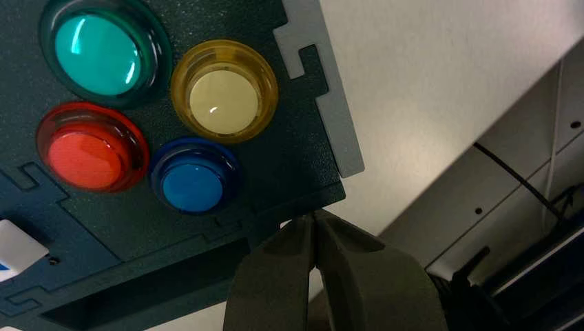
Which one's nearer, point 482,54 or point 509,167?
point 482,54
Point 411,36 is how far from point 497,178? Give it in meters. Digits only.
0.304
Checking: how far is point 353,94 from my camera right now? Give it in meters. Digits only.
0.197
What distance is there between point 580,168 and point 485,69? Give it in meters. Digits only.
0.252
Point 353,94 and point 482,54: distance? Give it in meters. Digits only.
0.089
how far away is point 411,36 from the camera in this shot
Give it in meters. Digits only.
0.182
